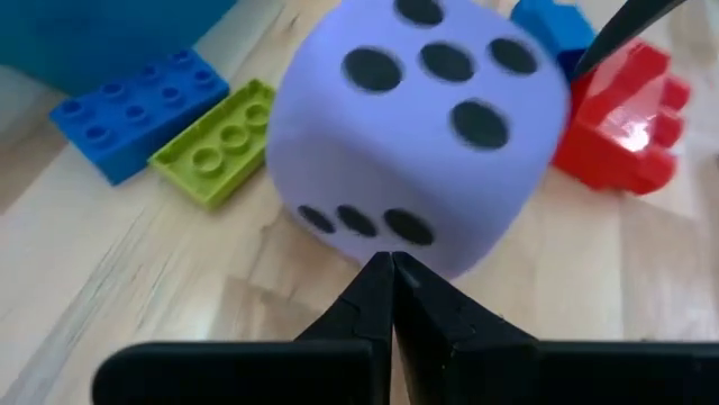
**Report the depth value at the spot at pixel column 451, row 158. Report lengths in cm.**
I'd estimate 9.2 cm.

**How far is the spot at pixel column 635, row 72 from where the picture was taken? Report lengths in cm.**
Around 20.0 cm.

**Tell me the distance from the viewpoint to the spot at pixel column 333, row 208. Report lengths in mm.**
Close to 124 mm.

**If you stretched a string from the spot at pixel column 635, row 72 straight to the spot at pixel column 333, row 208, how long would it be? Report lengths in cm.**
Just about 19.4 cm.

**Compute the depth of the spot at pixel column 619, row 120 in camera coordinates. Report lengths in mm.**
180 mm, roughly.

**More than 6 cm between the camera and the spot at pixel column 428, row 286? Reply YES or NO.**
YES

